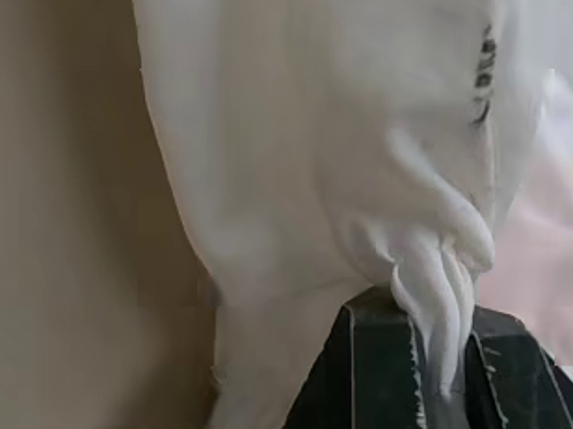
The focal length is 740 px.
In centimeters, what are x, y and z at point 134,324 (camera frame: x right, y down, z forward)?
(-2.0, 1.4, 9.8)

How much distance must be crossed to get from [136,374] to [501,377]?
0.05m

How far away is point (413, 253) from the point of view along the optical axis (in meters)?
0.07

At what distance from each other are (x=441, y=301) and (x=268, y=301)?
2.7 centimetres

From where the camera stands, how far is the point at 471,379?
6.9 cm

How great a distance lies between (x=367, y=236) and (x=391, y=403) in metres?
0.02

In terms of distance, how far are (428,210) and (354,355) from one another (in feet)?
0.06

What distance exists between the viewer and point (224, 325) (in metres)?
0.10

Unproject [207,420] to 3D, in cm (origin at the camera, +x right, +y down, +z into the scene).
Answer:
(-1.0, 2.7, 9.7)

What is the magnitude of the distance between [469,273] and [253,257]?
0.092ft

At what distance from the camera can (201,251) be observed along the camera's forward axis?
94mm

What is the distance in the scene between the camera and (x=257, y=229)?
91 millimetres

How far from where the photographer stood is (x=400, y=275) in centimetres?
7.5

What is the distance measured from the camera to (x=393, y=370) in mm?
68

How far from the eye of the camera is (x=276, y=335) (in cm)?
9.5

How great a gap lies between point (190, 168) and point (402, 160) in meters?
0.03

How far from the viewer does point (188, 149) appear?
3.52 inches

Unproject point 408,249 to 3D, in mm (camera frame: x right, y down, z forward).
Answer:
(13, 4, 76)
